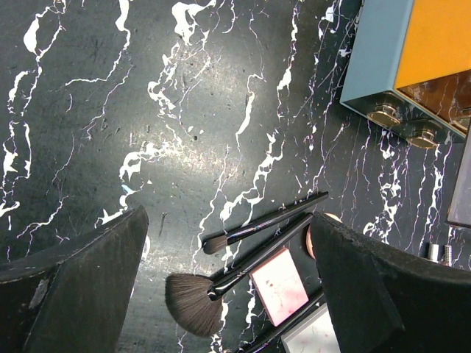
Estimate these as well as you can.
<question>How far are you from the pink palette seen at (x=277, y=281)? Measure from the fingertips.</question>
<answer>20.4 cm</answer>
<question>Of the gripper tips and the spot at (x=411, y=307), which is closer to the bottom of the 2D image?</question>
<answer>the spot at (x=411, y=307)</answer>
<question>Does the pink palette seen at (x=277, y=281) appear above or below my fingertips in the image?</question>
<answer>below</answer>
